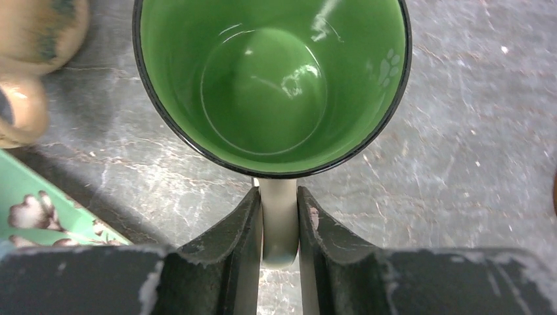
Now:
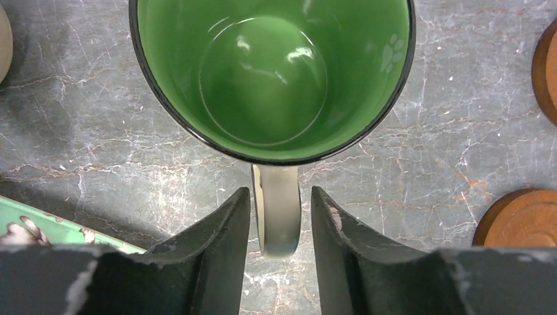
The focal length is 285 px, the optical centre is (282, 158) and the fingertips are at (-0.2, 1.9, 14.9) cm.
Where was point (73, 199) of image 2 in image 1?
[93, 187]
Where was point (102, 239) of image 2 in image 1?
[109, 233]
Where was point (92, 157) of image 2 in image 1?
[123, 151]
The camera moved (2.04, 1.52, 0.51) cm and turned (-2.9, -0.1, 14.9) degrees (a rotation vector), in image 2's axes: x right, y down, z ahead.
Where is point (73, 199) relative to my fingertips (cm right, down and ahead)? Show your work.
Same point in image 1: (93, 187)
Lens distortion: small
Corrected for the turn = (93, 187) rotated by (2.9, 0.1, -14.9) degrees = (107, 220)
Parallax in x = 107 - 73 = 34 px
Pixels from centre = 107 - 282 = -175 px
Depth = (focal length * move right - pixels from centre * move ahead) / parallax = (285 * 2.04 - (-175) * 0.51) / 34 = (581.4 - (-89.25)) / 34 = 670.65 / 34 = 19.7 cm
Right of the camera ~ -14.7 cm
Down from the camera ~ 2.9 cm
From the fingertips = (right, down, depth) - fingertips = (-14.7, 2.9, 19.7) - (-0.2, 1.9, 14.9) = (-14.5, 1.0, 4.8) cm
If I closed now, would that point be between the fingertips? no
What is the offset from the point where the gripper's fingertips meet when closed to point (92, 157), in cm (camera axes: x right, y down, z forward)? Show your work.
Same point in image 1: (123, 151)
Lens distortion: small
Corrected for the turn = (123, 151) rotated by (2.9, 0.1, -14.9) degrees = (126, 178)
Parallax in x = 126 - 92 = 34 px
Pixels from centre = 126 - 282 = -156 px
Depth = (focal length * move right - pixels from centre * move ahead) / parallax = (285 * 2.04 - (-156) * 0.51) / 34 = (581.4 - (-79.56)) / 34 = 660.96 / 34 = 19.4 cm
Right of the camera ~ -13.1 cm
Down from the camera ~ -0.1 cm
From the fingertips = (right, down, depth) - fingertips = (-13.1, -0.1, 19.4) - (-0.2, 1.9, 14.9) = (-12.9, -2.0, 4.5) cm
If I closed now, would that point be between the fingertips? no
